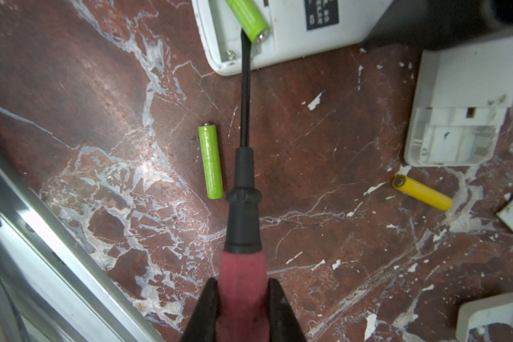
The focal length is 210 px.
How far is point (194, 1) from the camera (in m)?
0.103
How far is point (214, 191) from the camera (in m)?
0.132
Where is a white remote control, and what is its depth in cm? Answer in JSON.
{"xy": [291, 31], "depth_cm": 10.5}
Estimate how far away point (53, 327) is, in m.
0.156
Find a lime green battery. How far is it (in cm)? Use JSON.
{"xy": [241, 10], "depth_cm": 10.0}
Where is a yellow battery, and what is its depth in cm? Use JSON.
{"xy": [420, 193], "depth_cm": 14.5}
